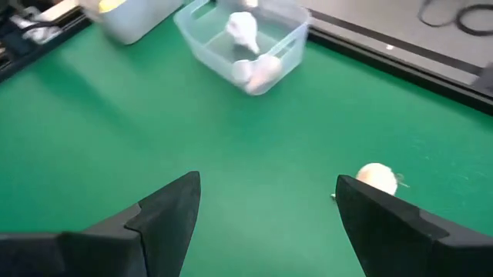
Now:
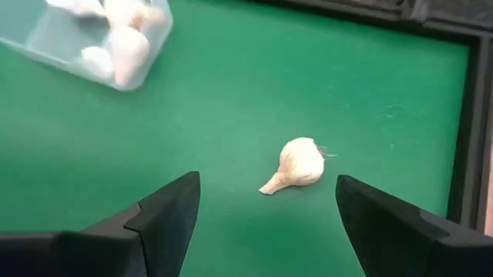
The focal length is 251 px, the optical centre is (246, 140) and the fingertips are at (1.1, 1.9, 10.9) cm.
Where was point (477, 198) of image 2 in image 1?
out of view
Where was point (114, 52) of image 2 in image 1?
[257, 67]
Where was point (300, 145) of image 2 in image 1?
[377, 167]
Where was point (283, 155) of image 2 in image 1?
[361, 172]
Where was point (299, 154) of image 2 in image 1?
[374, 174]
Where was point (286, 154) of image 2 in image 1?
[363, 171]
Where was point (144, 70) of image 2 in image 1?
[269, 85]
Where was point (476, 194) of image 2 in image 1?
out of view
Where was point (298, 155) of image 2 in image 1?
[373, 175]
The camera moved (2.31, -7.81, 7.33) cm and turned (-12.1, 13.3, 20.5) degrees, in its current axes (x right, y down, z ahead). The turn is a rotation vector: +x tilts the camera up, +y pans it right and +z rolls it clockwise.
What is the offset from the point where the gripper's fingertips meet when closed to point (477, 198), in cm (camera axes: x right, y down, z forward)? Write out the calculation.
Match in image 1: out of view, so can't triangulate
Estimated depth ≈ 24.1 cm
Right of the camera ≈ 22.5 cm
Down from the camera ≈ 5.6 cm
Offset = (right, down, depth) - fingertips = (22.5, 5.6, 24.1) - (1.1, 1.9, 10.9) = (21.4, 3.7, 13.2) cm
Would the fingertips close on that exact spot? no
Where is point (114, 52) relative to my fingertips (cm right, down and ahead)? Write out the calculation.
Match in image 1: (257, 67)
Lens distortion: small
With the camera's turn undone = (257, 67) rotated by (12.1, -13.3, -20.5) degrees = (157, 14)
Parallax in x = 157 - 114 = 43 px
Pixels from centre = 157 - 246 = -89 px
Depth = (focal length * move right - pixels from centre * move ahead) / parallax = (251 * 2.31 - (-89) * 7.33) / 43 = (579.81 - (-652.37)) / 43 = 1232.18 / 43 = 28.7 cm
Right of the camera ≈ -15.3 cm
Down from the camera ≈ -10.2 cm
Offset = (right, down, depth) - fingertips = (-15.3, -10.2, 28.7) - (1.1, 1.9, 10.9) = (-16.4, -12.1, 17.8) cm
Would the fingertips close on that exact spot? no
